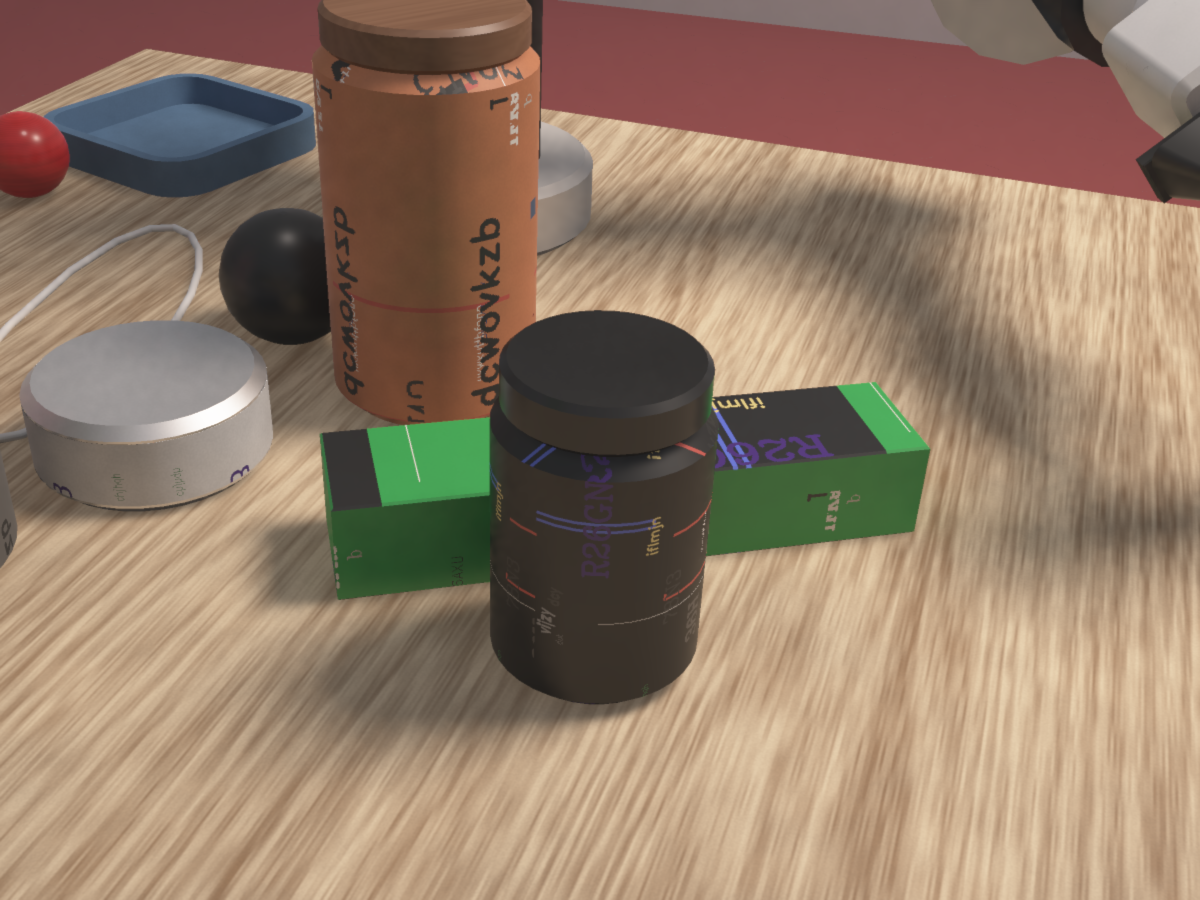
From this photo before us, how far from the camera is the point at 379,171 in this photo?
0.48 meters

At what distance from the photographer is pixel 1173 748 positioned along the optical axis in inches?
16.00

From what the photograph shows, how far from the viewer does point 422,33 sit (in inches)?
17.95

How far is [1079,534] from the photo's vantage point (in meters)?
0.50

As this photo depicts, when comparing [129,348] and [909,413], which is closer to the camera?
[129,348]

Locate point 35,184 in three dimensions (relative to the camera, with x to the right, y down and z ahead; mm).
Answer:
(-281, -132, 694)

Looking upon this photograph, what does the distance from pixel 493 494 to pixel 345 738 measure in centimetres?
8.2

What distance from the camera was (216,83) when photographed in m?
0.82

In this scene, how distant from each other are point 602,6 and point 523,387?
3178 millimetres

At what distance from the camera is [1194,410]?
575mm

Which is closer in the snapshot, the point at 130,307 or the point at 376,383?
the point at 376,383

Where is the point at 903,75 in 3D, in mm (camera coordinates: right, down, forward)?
(652, -804, 2993)

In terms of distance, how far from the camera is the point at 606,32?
3177mm

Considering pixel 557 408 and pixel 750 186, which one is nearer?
pixel 557 408

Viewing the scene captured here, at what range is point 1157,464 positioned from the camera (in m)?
0.54

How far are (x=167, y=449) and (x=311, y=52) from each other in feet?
8.77

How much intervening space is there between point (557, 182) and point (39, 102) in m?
0.36

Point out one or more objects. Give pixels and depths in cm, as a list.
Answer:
- can (147, 415): 47.2 cm
